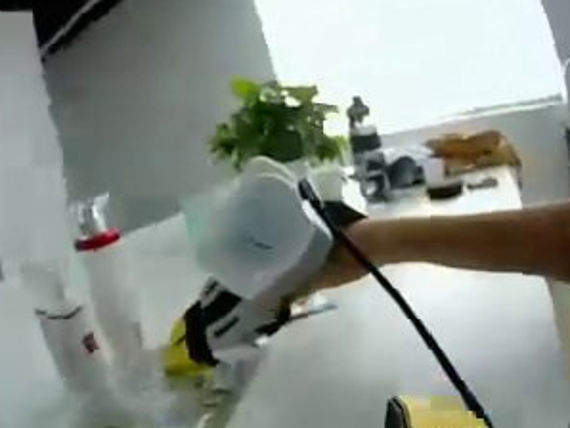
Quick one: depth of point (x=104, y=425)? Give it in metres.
It's 0.256 metres away.
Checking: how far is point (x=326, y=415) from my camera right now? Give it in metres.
It's roughly 0.243 metres from the lens.
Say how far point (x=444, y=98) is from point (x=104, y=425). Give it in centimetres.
I'd say 220.9 centimetres.
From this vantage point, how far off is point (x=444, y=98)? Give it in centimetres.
Depth: 205.0 centimetres.
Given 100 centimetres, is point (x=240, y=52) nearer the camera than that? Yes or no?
no
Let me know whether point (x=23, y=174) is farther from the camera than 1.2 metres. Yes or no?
yes
